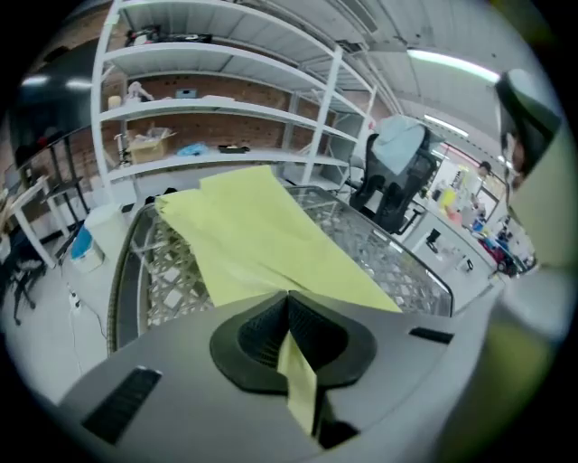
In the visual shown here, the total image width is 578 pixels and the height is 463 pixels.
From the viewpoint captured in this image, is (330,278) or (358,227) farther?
(358,227)

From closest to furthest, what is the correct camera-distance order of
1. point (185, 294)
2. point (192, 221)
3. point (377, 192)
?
point (185, 294), point (192, 221), point (377, 192)

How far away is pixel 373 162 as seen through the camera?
2.772ft

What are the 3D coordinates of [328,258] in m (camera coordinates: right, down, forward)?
(0.076, 0.057, 0.233)

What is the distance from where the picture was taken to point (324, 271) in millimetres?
211

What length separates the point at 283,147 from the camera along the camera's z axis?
184.2 centimetres

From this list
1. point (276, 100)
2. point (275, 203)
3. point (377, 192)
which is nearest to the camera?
point (275, 203)

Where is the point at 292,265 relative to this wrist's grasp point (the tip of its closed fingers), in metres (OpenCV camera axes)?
(0.002, 0.011, 0.106)

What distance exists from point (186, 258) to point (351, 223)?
1.365 feet

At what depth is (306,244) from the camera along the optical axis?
0.836 ft

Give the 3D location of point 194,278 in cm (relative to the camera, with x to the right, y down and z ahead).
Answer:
(-13.5, 7.7, 17.2)

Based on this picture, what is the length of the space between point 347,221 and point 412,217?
3.093 feet

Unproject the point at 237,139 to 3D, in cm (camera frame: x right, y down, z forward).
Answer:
(-59.7, -108.1, 148.5)

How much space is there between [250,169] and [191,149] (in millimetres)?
929

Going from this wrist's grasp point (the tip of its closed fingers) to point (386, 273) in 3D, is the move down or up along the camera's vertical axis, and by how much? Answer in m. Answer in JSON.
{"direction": "down", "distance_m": 0.051}

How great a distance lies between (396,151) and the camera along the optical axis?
1.925 feet

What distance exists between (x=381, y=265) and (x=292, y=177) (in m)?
2.110

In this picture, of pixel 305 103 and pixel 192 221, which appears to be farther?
pixel 305 103

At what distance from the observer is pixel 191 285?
0.164 metres

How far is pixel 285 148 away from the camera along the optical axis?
1.844m

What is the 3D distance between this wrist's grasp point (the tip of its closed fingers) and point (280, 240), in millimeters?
148

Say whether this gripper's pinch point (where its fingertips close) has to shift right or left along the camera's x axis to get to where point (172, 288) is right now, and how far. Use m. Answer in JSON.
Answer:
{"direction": "left", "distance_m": 0.169}

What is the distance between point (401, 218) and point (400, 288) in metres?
0.880

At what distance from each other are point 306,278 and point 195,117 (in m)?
1.804

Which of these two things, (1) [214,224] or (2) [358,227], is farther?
(2) [358,227]

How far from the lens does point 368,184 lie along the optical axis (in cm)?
93.6

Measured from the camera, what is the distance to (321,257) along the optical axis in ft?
0.768
